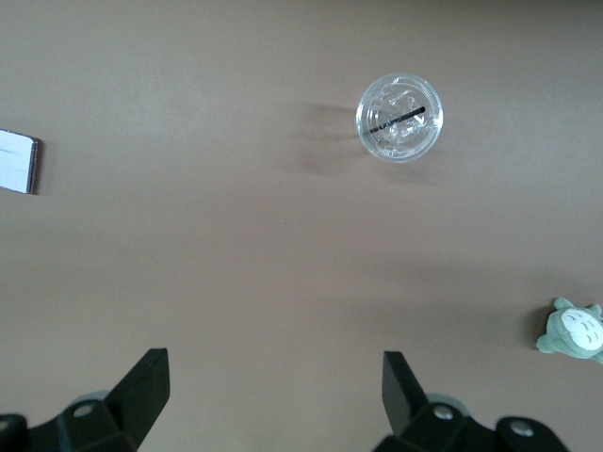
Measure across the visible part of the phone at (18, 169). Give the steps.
Actual size ~ 8.6 cm
Endpoints: (18, 134), (18, 191)
Size in pixels = 191 - 134 = 57 px
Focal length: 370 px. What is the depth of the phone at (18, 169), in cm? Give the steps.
Distance = focal length * actual size / size in pixels = 370 * 8.6 / 57 = 55.8 cm
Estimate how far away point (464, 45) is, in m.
0.531
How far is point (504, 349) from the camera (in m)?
0.606
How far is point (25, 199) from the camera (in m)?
0.569
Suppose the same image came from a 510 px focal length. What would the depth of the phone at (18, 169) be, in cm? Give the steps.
Distance = focal length * actual size / size in pixels = 510 * 8.6 / 57 = 76.9 cm
